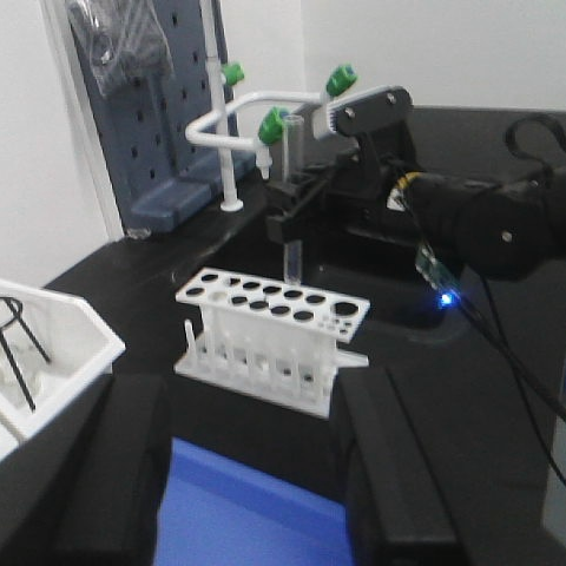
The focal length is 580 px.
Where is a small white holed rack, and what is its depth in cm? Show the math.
Position in the image: (271, 333)
Endpoints: (256, 396), (282, 282)
Size in the image = sqrt((282 - 256)^2 + (396 - 282)^2) = 117 px
True size ≈ 13.4 cm
Distance = focal length * true size / size in the image = 580 * 13.4 / 117 = 66.4 cm
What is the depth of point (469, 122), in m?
1.37
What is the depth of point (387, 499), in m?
0.09
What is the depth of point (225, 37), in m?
1.26
